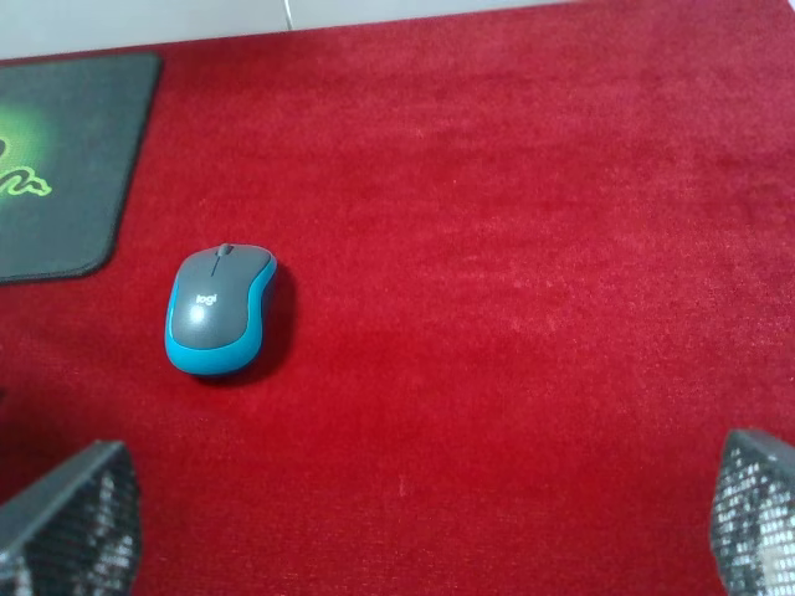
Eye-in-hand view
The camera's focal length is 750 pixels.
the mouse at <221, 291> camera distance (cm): 42.2
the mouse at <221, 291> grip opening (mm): 55
